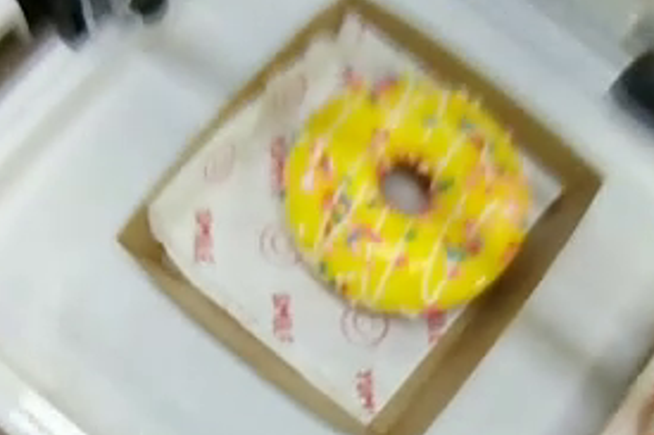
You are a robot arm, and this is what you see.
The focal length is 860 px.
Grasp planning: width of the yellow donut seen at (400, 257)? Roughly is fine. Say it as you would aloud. Ninety-two millimetres.
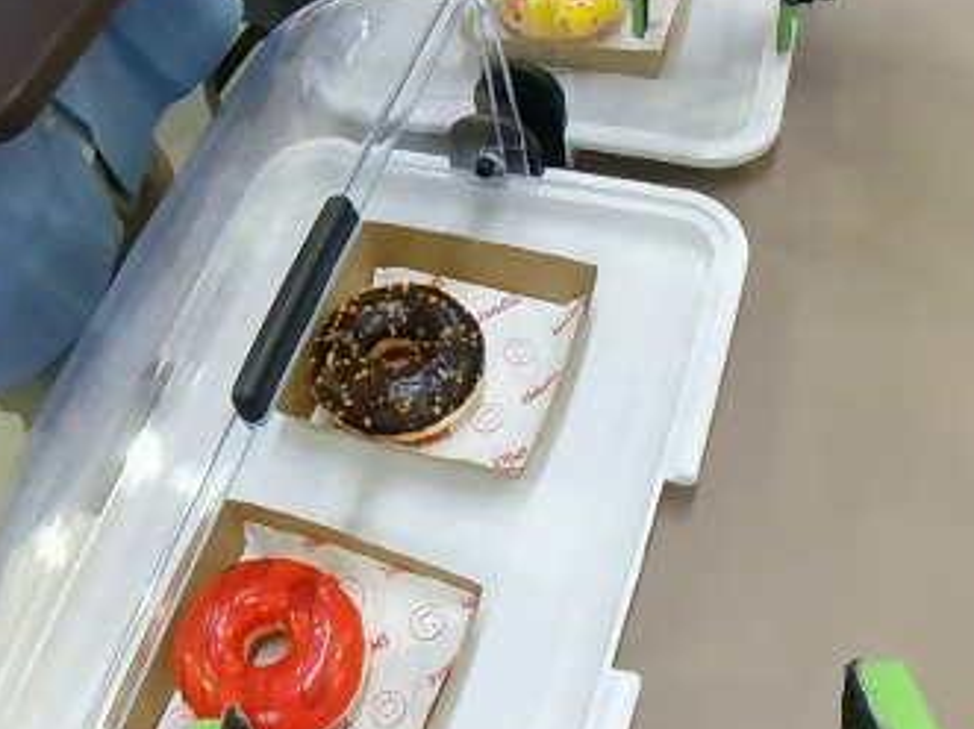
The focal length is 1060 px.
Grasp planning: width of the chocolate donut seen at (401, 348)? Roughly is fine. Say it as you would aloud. Ninety-one millimetres.
